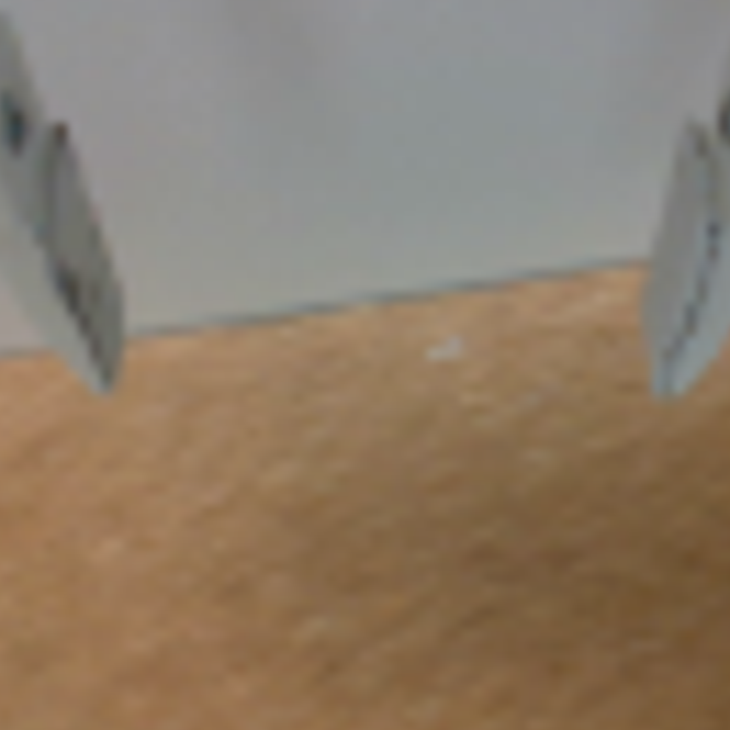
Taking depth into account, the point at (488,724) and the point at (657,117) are 7.2 in apart.
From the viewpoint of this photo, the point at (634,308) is 13.8 in away.
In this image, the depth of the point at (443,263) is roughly 15.2 in.
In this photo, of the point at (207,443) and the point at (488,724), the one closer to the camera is the point at (488,724).
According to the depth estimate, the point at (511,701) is 11.5 in from the camera.
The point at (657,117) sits 13.9 in from the camera.
